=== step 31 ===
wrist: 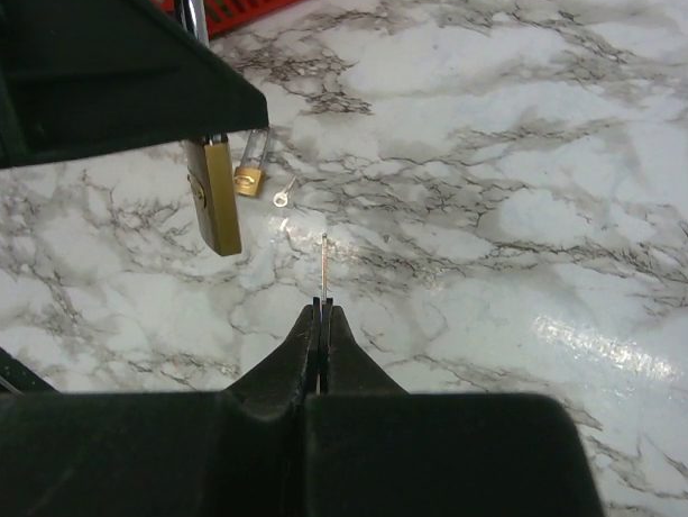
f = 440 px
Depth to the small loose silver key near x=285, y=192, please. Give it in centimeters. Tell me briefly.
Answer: I'd estimate 41.4 cm.
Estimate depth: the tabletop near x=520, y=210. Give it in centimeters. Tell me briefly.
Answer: Around 34.6 cm.
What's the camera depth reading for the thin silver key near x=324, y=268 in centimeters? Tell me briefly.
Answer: Close to 38.3 cm.
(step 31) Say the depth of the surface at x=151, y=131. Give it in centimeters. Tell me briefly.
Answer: Depth: 14.6 cm.
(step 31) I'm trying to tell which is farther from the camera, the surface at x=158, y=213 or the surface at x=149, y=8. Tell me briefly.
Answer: The surface at x=158, y=213 is the more distant one.
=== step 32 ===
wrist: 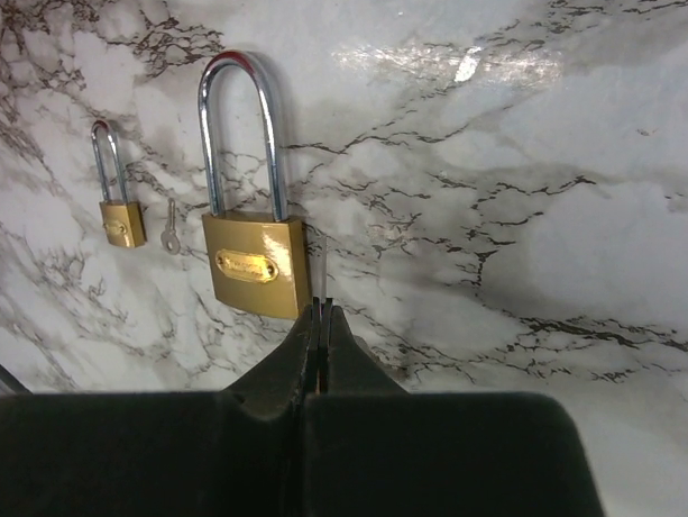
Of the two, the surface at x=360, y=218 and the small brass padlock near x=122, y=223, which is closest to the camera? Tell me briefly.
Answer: Pretty sure it's the surface at x=360, y=218.
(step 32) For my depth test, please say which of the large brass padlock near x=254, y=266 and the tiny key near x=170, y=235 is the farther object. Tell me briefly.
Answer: The tiny key lies farther out.
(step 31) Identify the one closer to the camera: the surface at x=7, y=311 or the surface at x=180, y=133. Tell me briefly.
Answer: the surface at x=180, y=133
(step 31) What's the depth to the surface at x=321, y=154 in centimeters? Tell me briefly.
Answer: The surface at x=321, y=154 sits about 41.0 cm away.
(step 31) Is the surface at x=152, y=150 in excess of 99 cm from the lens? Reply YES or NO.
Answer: NO.
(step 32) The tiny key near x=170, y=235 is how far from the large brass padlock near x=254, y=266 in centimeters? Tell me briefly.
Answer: It's about 8.3 cm.
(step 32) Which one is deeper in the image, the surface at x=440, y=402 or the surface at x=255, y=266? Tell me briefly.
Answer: The farther one is the surface at x=255, y=266.
